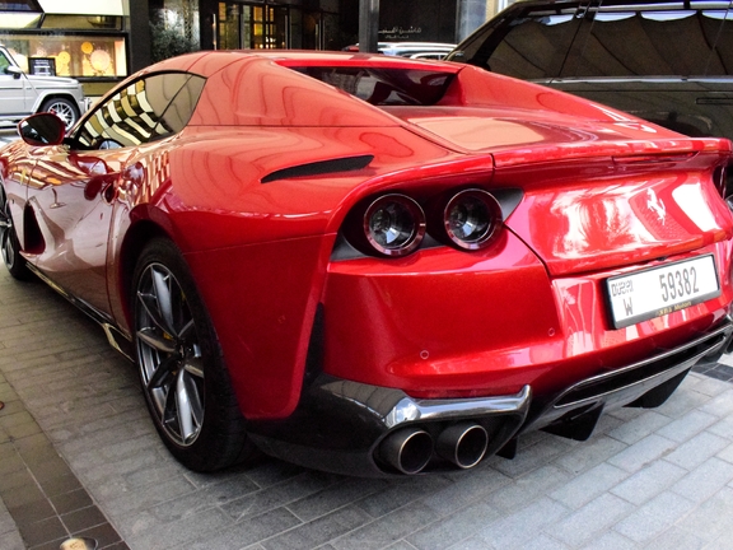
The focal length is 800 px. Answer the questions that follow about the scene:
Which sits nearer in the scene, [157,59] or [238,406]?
[238,406]

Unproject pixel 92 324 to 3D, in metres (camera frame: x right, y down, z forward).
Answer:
(-1.56, 0.28, 4.57)

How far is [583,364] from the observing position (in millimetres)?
2256

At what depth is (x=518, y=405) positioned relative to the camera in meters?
2.18

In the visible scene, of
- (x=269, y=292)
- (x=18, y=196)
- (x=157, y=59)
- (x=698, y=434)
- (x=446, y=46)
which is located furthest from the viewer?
(x=157, y=59)

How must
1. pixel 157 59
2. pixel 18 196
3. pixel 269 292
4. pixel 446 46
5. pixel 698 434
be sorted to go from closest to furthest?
pixel 269 292
pixel 698 434
pixel 18 196
pixel 446 46
pixel 157 59

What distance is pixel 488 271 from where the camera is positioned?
2.15 metres

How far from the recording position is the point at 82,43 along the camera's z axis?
1969cm

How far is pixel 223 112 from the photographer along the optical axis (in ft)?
9.34

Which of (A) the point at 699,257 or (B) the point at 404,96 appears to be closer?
(A) the point at 699,257

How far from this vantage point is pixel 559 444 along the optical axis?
120 inches

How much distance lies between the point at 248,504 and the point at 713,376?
2389mm

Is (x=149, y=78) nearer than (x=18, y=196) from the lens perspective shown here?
Yes

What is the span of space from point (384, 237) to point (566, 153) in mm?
580

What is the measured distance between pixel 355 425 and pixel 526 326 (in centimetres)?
54

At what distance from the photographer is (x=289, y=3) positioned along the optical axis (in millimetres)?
24164

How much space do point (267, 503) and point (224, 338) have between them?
59 centimetres

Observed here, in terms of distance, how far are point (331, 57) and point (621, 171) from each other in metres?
1.36

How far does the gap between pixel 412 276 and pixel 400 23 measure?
2083 centimetres

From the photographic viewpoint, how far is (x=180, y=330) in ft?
9.01

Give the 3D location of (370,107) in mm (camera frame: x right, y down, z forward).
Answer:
(14, -526, 2514)

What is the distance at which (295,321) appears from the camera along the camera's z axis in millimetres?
2200

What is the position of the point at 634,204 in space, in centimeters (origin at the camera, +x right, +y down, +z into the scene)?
(82, -22, 246)
